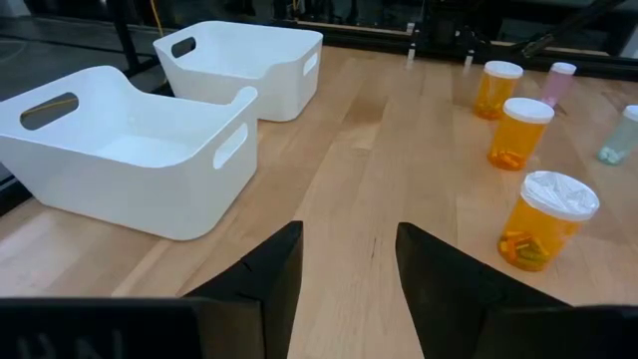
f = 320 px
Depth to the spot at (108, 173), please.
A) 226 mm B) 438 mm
A
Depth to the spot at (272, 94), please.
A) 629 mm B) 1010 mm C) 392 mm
C
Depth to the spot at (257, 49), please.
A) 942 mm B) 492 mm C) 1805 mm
B
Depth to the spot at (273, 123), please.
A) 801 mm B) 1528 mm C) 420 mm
C
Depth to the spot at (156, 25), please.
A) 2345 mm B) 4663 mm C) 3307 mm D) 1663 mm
C
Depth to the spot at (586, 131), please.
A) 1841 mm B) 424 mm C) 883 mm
B
